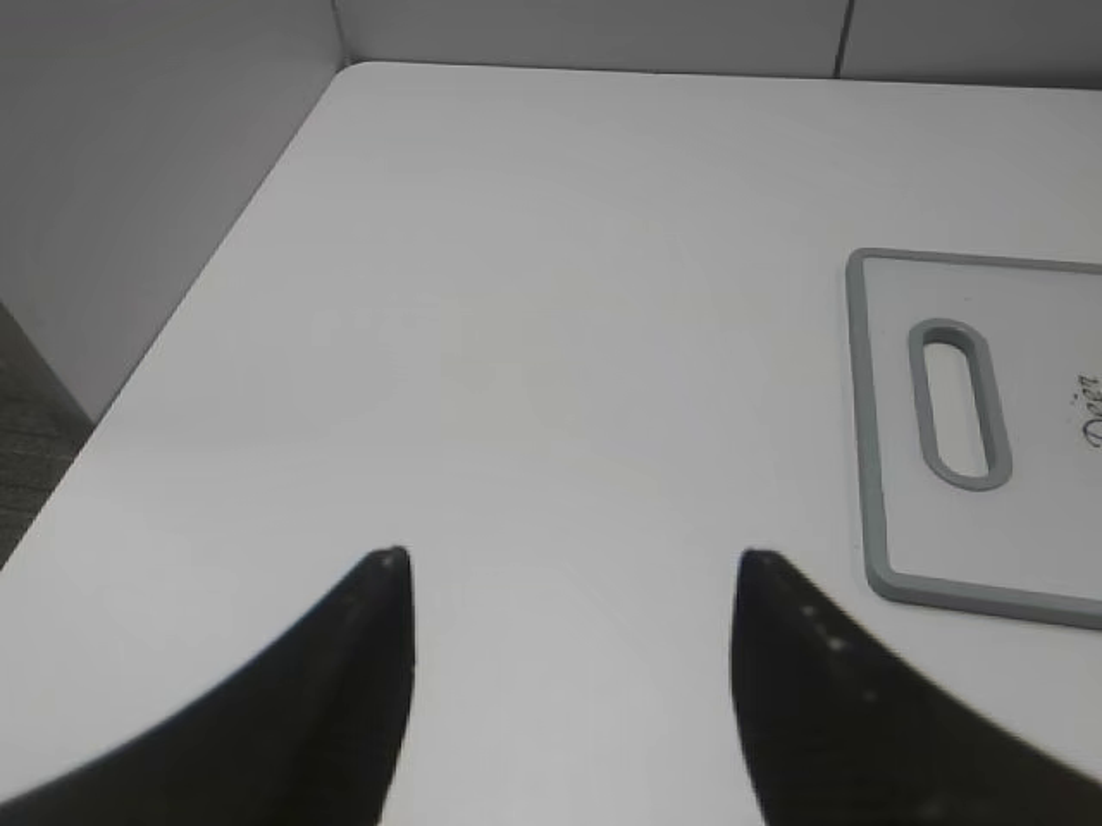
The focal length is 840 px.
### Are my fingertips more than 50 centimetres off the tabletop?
No.

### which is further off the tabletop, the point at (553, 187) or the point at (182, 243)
The point at (182, 243).

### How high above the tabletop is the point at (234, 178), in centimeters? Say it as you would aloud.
Two centimetres.

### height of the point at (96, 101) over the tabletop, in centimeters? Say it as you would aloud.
Thirteen centimetres.

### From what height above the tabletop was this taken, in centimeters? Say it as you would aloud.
Thirty-four centimetres.

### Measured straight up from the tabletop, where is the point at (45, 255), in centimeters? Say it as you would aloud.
Nine centimetres.

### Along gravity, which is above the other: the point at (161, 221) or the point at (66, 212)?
The point at (66, 212).

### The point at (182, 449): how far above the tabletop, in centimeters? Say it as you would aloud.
Zero centimetres.

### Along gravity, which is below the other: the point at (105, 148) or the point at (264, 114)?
The point at (264, 114).

